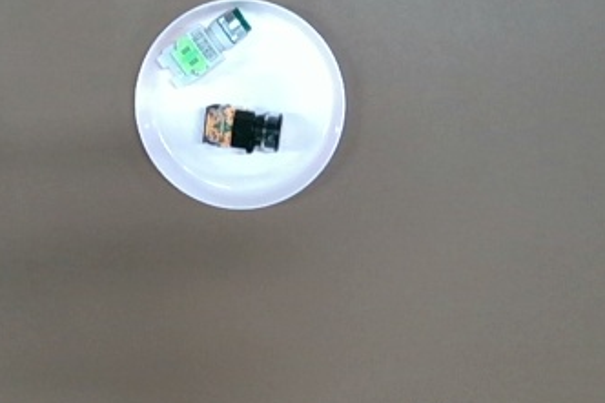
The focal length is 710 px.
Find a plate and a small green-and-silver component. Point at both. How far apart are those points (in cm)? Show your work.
Plate: at (283, 72), depth ≈ 62.3 cm
Small green-and-silver component: at (197, 53), depth ≈ 60.2 cm
Gap across the image ≈ 7.5 cm
Depth gap = 62.3 − 60.2 = 2.1 cm
Distance = √(gap across the image² + depth gap²) = √(7.5² + 2.1²) = 7.8 cm
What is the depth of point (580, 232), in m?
0.630
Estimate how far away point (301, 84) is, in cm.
62.3
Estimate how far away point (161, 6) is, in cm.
62.6
